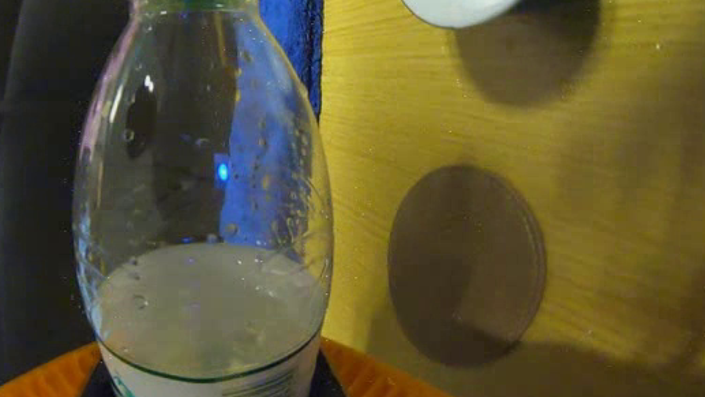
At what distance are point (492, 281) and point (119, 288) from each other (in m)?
0.136

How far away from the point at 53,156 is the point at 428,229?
363 mm

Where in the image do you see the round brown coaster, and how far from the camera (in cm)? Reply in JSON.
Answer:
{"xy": [467, 265], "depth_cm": 18.1}

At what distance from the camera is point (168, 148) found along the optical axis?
0.075 metres

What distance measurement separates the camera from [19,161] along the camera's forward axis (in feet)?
1.099

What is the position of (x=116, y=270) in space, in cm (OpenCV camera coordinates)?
(-4.7, 1.8, 8.0)

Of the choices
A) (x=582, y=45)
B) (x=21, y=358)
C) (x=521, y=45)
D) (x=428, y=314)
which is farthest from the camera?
(x=21, y=358)

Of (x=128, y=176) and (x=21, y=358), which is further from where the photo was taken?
(x=21, y=358)

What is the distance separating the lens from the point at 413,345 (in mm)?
208

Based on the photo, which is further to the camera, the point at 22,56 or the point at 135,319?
the point at 22,56

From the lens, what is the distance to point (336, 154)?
0.281 metres

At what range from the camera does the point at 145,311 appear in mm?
82

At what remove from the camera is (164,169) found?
0.249 feet

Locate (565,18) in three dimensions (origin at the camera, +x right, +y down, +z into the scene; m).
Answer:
(0.081, -0.064, 0.130)

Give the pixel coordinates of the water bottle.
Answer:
(205, 217)

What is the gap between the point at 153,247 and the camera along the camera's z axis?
7.9 cm

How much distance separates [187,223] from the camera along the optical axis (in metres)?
0.079

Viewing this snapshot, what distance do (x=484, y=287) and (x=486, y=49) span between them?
0.105 metres

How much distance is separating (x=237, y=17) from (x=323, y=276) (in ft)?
0.223
